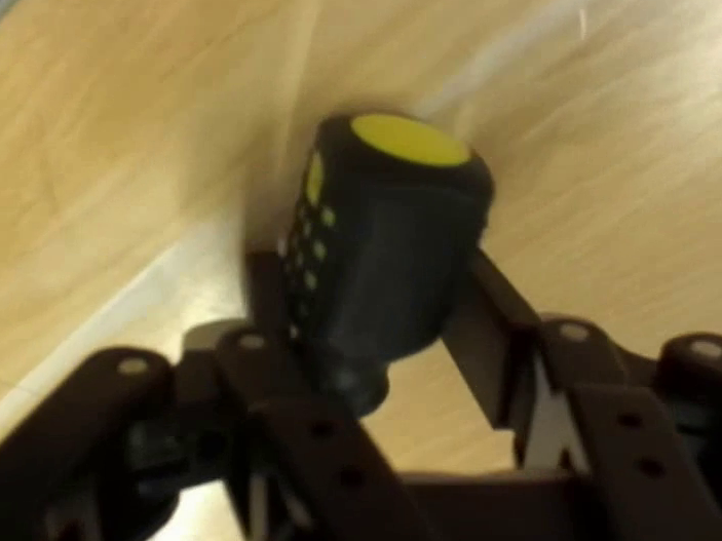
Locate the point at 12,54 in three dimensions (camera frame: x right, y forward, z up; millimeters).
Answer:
(-61, 127, 38)

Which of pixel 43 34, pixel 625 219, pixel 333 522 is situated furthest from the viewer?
pixel 625 219

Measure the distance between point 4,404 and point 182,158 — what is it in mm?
73

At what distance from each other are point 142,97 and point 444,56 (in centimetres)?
5.7

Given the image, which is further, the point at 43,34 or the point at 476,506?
the point at 43,34

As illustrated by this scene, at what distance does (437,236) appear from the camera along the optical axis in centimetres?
13.5

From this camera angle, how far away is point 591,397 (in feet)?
0.345

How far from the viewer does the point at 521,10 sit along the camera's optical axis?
0.145 m

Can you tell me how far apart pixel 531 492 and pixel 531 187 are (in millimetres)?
86

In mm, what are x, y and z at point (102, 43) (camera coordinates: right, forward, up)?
(-46, 130, 40)

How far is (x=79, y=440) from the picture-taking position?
95mm

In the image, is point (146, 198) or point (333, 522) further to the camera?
point (146, 198)

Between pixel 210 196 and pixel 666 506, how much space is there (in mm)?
99

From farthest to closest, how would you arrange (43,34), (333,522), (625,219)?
(625,219) → (43,34) → (333,522)

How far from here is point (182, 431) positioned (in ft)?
0.368

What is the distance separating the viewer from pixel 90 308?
156 millimetres

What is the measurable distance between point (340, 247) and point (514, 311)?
33mm

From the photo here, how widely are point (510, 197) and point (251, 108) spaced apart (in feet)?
0.196

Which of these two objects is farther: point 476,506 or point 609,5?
point 609,5

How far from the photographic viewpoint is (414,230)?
5.25 inches

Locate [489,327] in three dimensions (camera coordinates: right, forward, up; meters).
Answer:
(0.023, 0.141, -0.011)

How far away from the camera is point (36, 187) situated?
14.0cm

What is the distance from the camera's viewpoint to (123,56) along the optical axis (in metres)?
0.132
